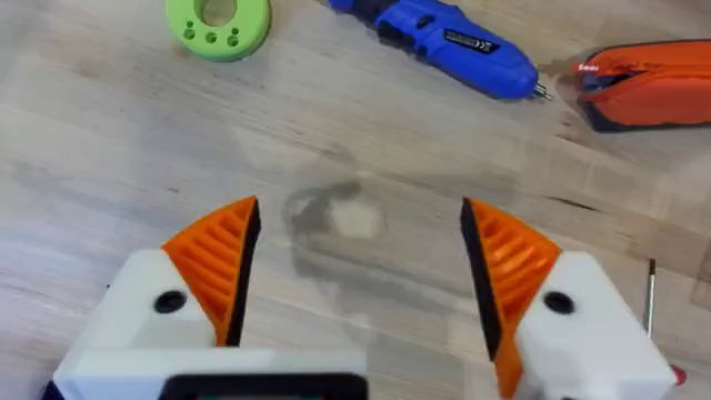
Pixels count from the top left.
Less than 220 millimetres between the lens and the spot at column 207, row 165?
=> No.
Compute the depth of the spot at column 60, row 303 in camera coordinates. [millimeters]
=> 377 millimetres.
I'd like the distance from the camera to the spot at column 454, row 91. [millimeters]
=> 394 millimetres.
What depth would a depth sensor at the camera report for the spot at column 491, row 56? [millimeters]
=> 352 millimetres.
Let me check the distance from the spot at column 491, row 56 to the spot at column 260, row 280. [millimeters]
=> 293 millimetres.
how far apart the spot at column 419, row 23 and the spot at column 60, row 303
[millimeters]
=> 415 millimetres.
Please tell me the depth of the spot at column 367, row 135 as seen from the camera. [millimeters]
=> 390 millimetres.
